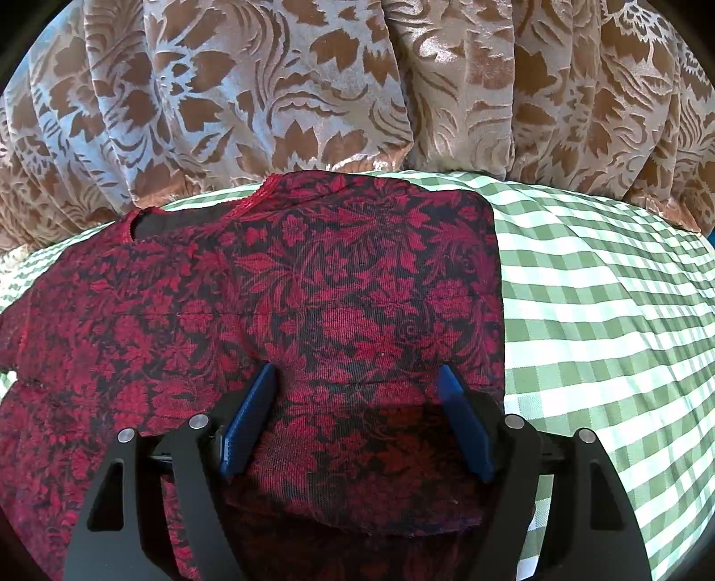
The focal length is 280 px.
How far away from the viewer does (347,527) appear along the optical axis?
66mm

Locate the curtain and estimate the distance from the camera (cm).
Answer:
(268,90), 20.3 cm

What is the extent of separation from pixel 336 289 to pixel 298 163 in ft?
0.72

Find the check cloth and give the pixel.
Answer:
(603, 313)

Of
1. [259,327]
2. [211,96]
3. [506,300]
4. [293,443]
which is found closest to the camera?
[293,443]

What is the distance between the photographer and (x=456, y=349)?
0.11 m

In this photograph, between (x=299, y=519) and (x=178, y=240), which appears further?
(x=178, y=240)

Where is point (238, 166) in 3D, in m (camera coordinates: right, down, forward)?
(-0.136, -0.150, 0.266)

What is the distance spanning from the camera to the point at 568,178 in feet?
0.82

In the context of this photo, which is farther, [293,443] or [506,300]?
[506,300]

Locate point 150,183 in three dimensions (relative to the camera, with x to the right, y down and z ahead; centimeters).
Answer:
(-26.0, -14.5, 25.0)

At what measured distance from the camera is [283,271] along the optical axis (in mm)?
127

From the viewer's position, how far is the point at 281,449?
0.286ft

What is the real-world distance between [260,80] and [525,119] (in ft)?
0.82

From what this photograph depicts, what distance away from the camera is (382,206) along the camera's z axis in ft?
0.45

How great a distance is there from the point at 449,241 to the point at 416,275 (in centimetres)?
2.5

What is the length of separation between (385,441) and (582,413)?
0.335ft

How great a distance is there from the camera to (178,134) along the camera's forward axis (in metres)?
0.22

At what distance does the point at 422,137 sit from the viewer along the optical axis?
23.5cm
